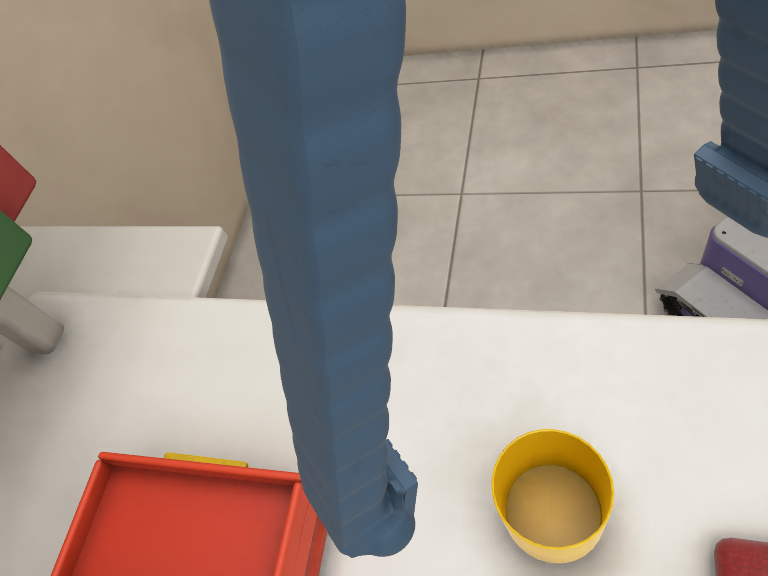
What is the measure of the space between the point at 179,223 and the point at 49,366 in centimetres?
93.4

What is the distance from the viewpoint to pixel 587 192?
1.76 metres

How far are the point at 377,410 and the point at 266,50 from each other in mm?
105

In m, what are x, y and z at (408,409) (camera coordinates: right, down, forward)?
(0.026, 0.129, 0.664)

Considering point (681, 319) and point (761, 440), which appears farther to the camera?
point (681, 319)

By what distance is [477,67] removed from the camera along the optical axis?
84.28 inches

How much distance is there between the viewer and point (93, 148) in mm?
1389

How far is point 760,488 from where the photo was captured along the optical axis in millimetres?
547

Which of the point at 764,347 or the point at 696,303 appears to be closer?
the point at 764,347

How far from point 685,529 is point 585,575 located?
9.6cm

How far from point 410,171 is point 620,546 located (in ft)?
5.04

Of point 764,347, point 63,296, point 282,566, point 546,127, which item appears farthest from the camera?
point 546,127

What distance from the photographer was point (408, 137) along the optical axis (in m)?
2.04

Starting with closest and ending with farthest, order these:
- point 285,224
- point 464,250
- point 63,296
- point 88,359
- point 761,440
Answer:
point 285,224 → point 761,440 → point 88,359 → point 63,296 → point 464,250

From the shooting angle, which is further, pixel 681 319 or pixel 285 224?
pixel 681 319

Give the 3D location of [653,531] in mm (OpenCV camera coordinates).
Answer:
(237, 214, 549)

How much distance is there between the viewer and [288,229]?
12.1cm

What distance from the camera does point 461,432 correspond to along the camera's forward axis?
637 mm

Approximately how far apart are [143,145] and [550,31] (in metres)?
1.36

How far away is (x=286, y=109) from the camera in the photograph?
97mm

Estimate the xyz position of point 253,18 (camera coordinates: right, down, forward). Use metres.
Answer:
(-0.019, -0.040, 0.093)

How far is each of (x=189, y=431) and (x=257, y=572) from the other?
22.5 centimetres

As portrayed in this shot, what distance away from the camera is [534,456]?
575 mm
